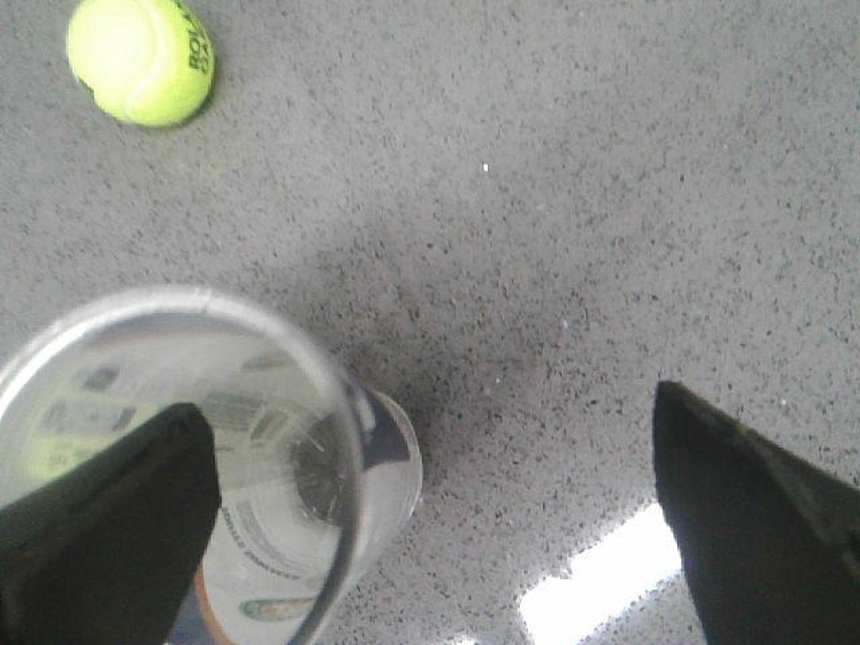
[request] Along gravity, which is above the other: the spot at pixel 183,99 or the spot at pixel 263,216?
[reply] the spot at pixel 183,99
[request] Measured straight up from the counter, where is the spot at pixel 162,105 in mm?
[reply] 34 millimeters
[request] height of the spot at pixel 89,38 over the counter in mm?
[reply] 63 millimeters
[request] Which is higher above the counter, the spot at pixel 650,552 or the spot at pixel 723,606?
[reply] the spot at pixel 723,606
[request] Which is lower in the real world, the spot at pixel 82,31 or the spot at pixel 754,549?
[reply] the spot at pixel 82,31
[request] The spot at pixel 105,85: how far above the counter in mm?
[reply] 50 millimeters
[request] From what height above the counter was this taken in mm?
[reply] 326 millimeters
